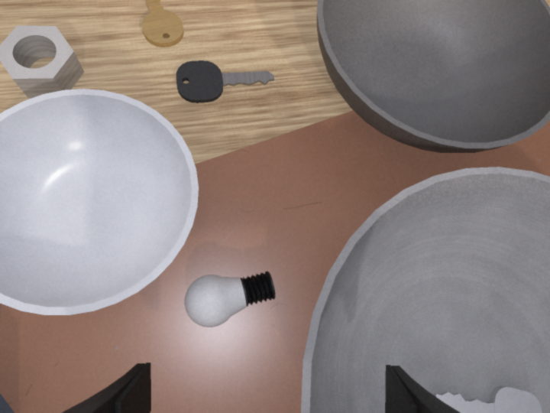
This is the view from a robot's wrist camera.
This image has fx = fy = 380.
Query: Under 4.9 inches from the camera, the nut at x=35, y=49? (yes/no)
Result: no
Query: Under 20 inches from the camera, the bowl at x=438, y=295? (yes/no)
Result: yes
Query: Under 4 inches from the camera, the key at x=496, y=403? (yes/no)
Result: no
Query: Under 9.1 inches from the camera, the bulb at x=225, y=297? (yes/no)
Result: yes
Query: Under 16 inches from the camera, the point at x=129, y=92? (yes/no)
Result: yes
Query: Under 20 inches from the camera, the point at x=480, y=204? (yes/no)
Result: yes
